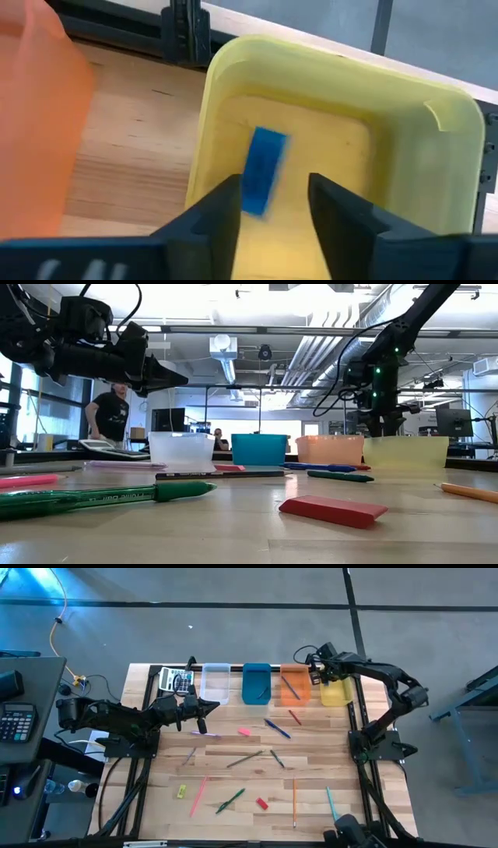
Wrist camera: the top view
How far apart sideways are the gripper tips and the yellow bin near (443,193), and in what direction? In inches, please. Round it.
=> Close to 4 in right.
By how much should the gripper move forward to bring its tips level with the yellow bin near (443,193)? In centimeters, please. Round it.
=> 2 cm more.
